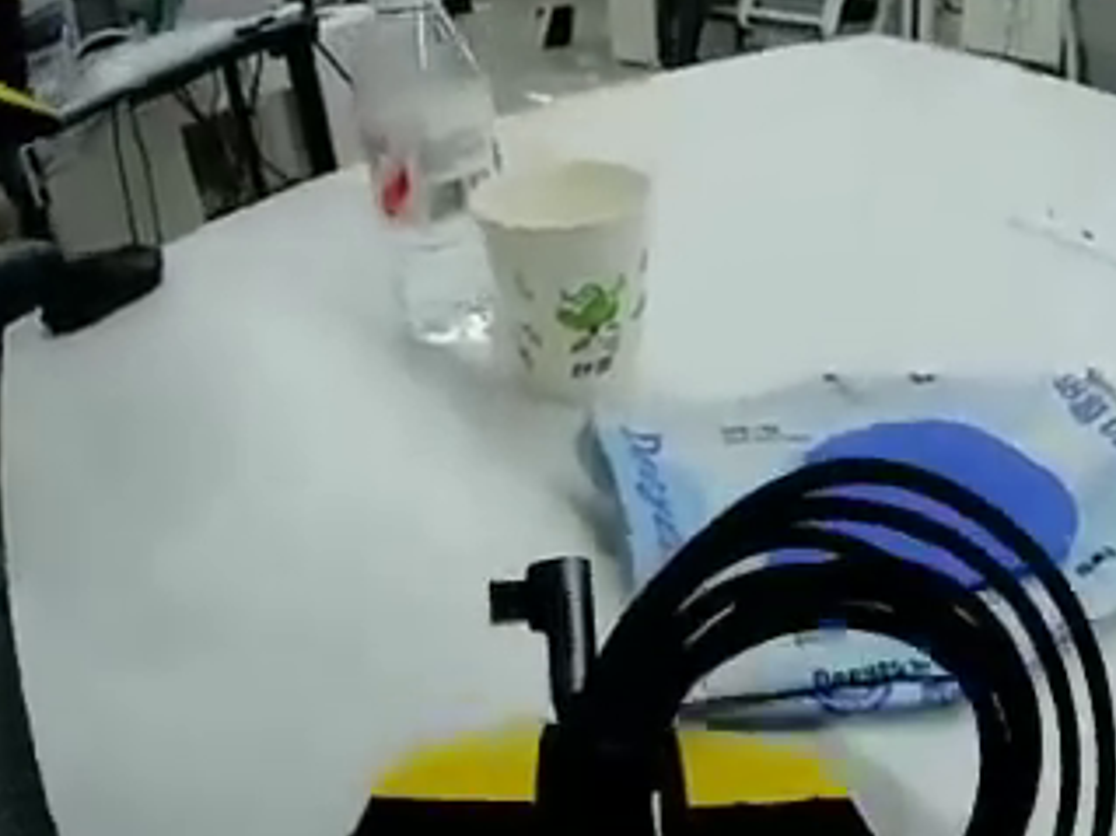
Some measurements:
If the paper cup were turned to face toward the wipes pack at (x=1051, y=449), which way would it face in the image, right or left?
Right
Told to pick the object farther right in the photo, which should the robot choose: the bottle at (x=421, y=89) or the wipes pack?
The wipes pack
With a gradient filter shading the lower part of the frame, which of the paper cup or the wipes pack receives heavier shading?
The wipes pack
